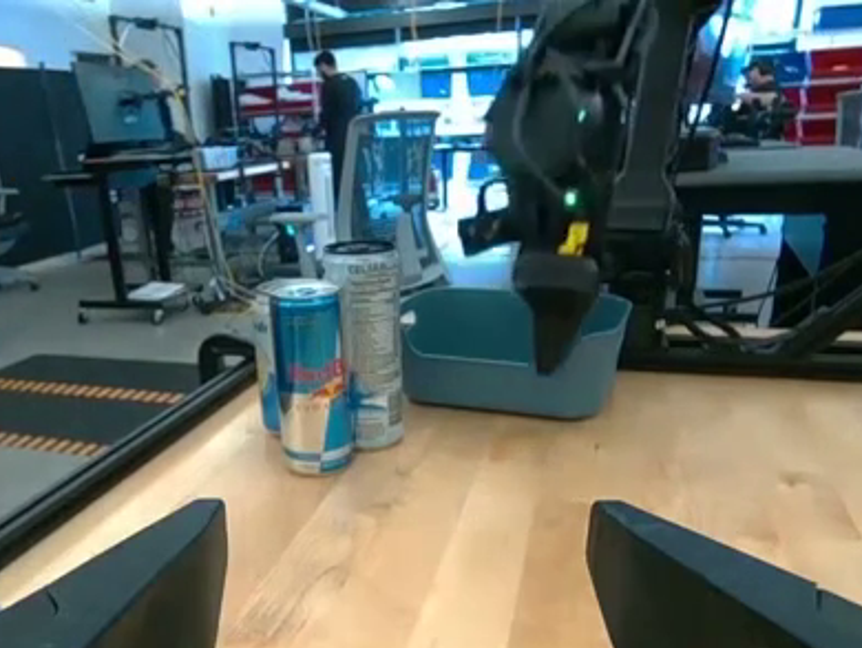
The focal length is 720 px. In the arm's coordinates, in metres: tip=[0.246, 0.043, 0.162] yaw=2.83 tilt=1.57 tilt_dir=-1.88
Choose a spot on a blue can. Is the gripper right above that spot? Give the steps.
Blue can: at (303, 301)
Where the gripper would land: below the image
Offset right in the image ≈ -0.053 m
Offset up in the image ≈ 0.423 m
Image right, in the arm's axes = (cos(yaw), sin(yaw)) = (cos(2.83), sin(2.83)) = (-0.952, 0.307)
Image up, in the arm's axes = (-sin(yaw), cos(yaw)) = (-0.307, -0.952)
Move = offset right × image right + offset up × image up = -0.053 × (-0.952, 0.307) + 0.423 × (-0.307, -0.952) = (-0.079, -0.419) m
New position = tip + move = (0.246, 0.043) + (-0.079, -0.419) = (0.167, -0.376) m
Length of the move = √((-0.079)² + (-0.419)²) = 0.426 m
Lined up (within 0.02 m)? 0.426 ≥ 0.02, so no
